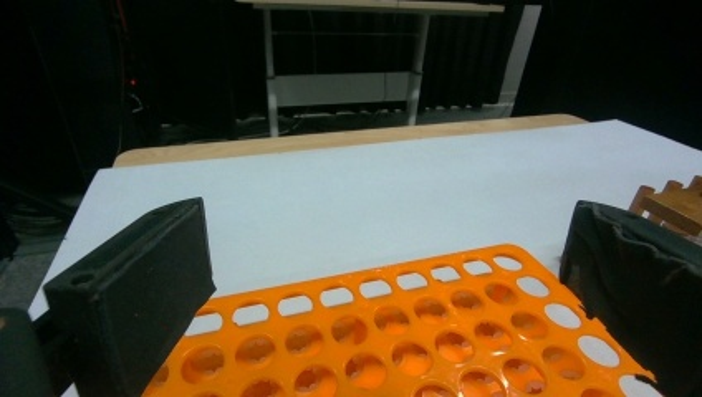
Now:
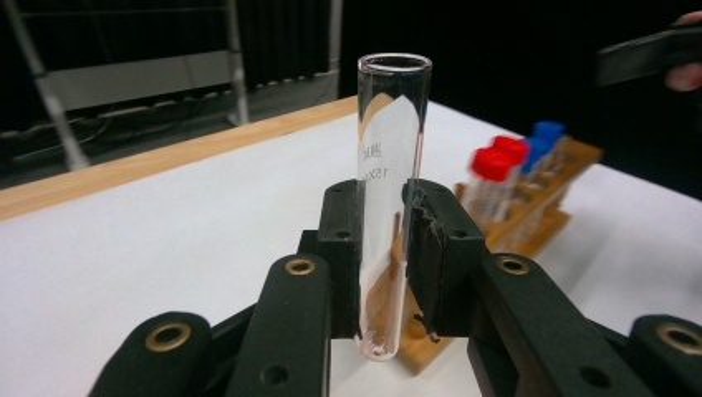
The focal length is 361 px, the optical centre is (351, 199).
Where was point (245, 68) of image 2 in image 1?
[421, 90]
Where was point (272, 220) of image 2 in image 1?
[486, 189]
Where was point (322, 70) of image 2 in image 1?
[490, 101]
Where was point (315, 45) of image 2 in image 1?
[489, 77]
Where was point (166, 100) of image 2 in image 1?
[346, 110]
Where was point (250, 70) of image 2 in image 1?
[423, 93]
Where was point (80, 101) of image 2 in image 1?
[289, 101]
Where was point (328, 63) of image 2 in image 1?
[499, 96]
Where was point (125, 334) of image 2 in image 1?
[386, 231]
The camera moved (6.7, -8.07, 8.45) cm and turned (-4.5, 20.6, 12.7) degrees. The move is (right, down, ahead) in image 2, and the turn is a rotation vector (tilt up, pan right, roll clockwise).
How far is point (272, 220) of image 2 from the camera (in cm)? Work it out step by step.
Same point in image 1: (486, 189)
Lens distortion: small
Without the rotation = (486, 189) rotated by (4.5, -20.6, -12.7) degrees = (344, 148)
Shift in x = 344 - 272 = 72 px
Pixels from centre = 344 - 351 = -7 px
Depth = (focal length * move right - pixels from centre * move ahead) / shift = (361 * 6.7 - (-7) * 8.45) / 72 = (2418.7 - (-59.15)) / 72 = 2477.85 / 72 = 34.4 cm
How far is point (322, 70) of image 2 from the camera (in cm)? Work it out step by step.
Same point in image 1: (490, 101)
Lens distortion: small
Without the rotation = (490, 101) rotated by (4.5, -20.6, -12.7) degrees = (330, 63)
Shift in x = 330 - 322 = 8 px, too small to triangulate
Estimated depth ~ 267.5 cm
